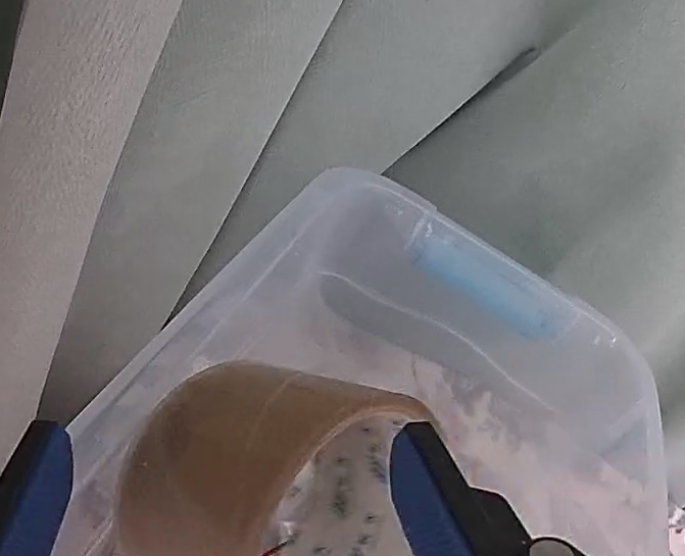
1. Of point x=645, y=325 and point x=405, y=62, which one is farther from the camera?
Point x=645, y=325.
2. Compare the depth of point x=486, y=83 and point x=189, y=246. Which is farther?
Point x=486, y=83 is the more distant one.
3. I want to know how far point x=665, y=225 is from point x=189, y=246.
Best guess: 256 mm.
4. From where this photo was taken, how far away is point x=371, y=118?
That's 300 mm.
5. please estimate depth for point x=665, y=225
Maybe 321 mm.
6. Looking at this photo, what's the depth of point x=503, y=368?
Estimated at 316 mm.
